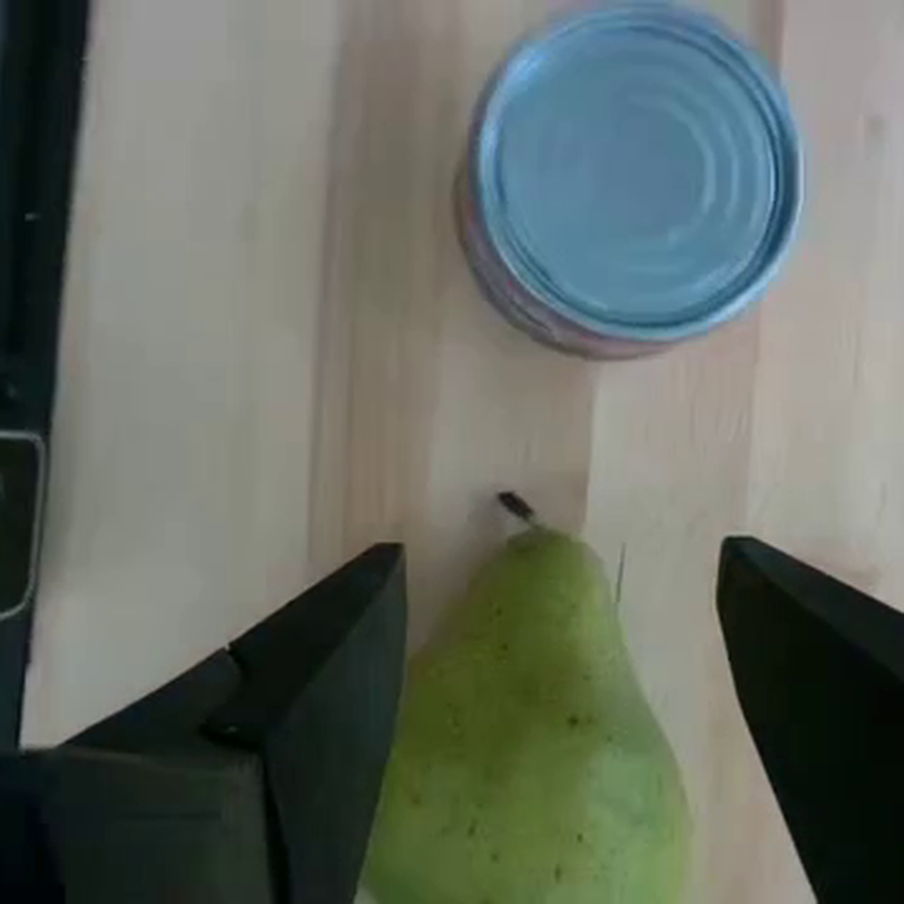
Suppose the picture is drawn on a screen starting at its top row. Which shows up first, the tuna can seen at (634, 172) or the pear seen at (528, 729)? the tuna can
Reading the picture as a north-up map, is the pear seen at (528, 729) further north than the tuna can seen at (634, 172)? no
